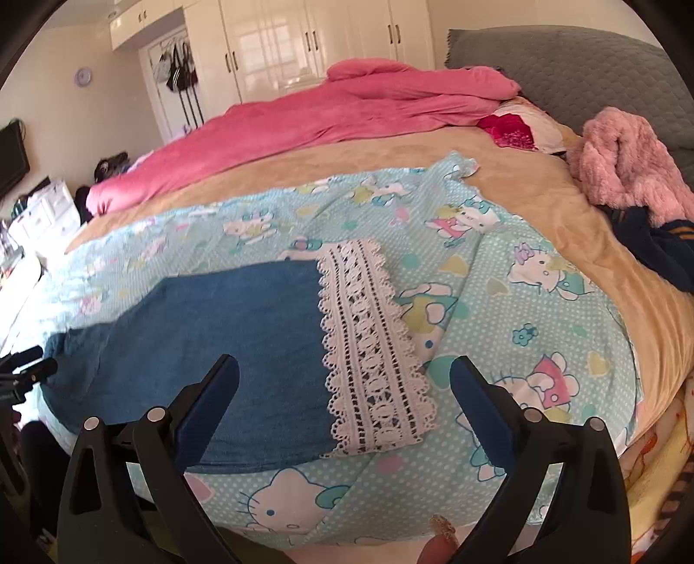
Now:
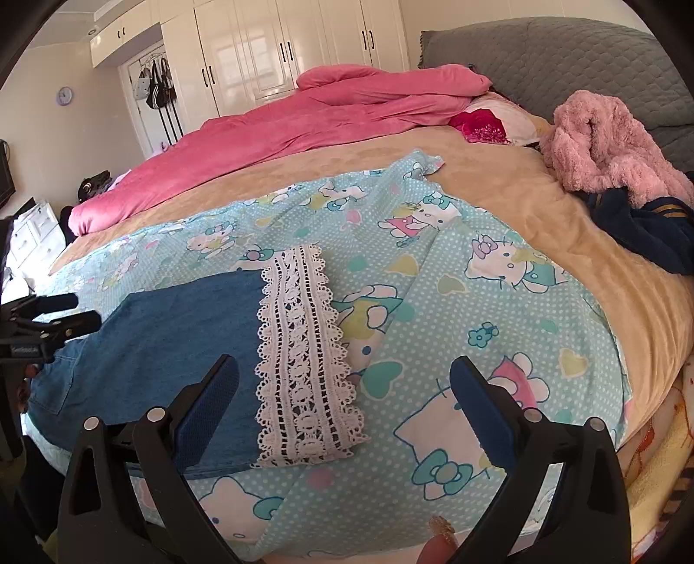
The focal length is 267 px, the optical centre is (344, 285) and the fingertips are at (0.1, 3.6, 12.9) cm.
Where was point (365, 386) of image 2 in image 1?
[431, 377]
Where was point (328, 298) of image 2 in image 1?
[390, 293]
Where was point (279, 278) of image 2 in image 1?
[336, 271]
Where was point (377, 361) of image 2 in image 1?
[440, 354]
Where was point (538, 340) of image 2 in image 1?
[570, 342]
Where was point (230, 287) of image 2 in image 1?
[282, 276]
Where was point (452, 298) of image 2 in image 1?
[498, 300]
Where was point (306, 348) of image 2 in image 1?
[376, 341]
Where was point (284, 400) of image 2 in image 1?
[358, 390]
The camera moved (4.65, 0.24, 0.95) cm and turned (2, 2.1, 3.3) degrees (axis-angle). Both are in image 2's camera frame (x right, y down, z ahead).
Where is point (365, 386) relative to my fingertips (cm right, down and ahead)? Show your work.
In image 1: (431, 377)
Lens distortion: too large to triangulate
Depth ~ 16.8 cm
Right of the camera ~ 1.4 cm
Down from the camera ~ 6.7 cm
Offset = (right, down, depth) - fingertips = (1.4, 6.7, 16.8) - (0.1, 3.6, 12.9) = (1.3, 3.1, 3.9) cm
Between the fingers? no
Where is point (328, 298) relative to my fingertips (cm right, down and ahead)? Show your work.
In image 1: (390, 293)
Lens distortion: small
With the camera's turn undone = (390, 293) rotated by (-2, -2.1, -3.3) degrees = (381, 300)
Shift in x = 381 - 328 = 53 px
Pixels from centre = 381 - 344 = 37 px
Depth = (focal length * move right - pixels from centre * move ahead) / shift = (267 * 4.65 - 37 * 0.95) / 53 = (1241.55 - 35.15) / 53 = 1206.4 / 53 = 22.8 cm
Right of the camera = (x - centre x) * depth / focal length = (328 - 344) * 22.8 / 267 = -1.4 cm
Down from the camera = (y - centre y) * depth / focal length = (298 - 285) * 22.8 / 267 = 1.1 cm
Offset = (right, down, depth) - fingertips = (-1.4, 1.1, 22.8) - (0.1, 3.6, 12.9) = (-1.5, -2.5, 9.9) cm
Between the fingers? no
